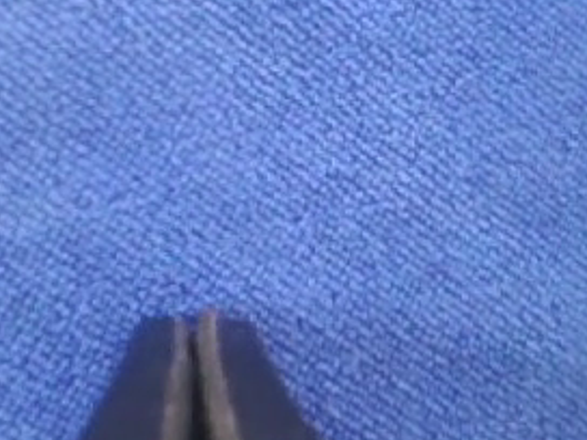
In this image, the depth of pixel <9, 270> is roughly 4.4 in.
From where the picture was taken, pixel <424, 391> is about 5.0 in away.
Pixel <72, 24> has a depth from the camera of 4.4 in.
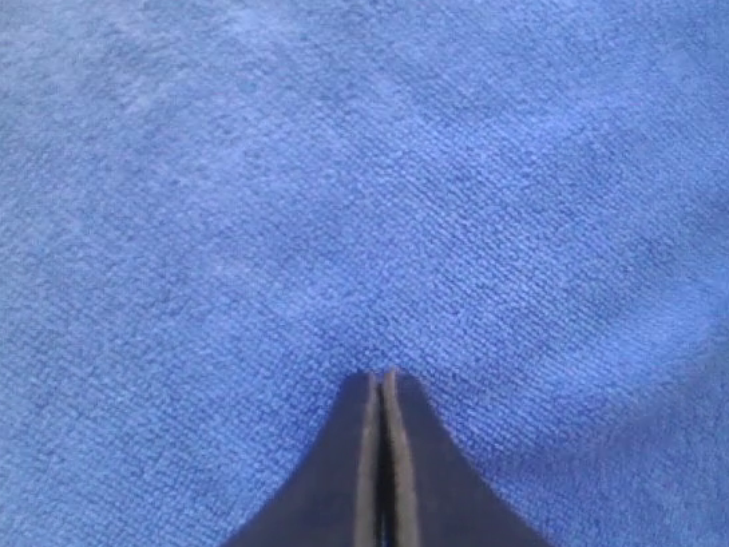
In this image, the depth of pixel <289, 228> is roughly 4.4 in.
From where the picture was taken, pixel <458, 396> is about 4.5 in away.
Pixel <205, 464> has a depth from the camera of 4.3 in.
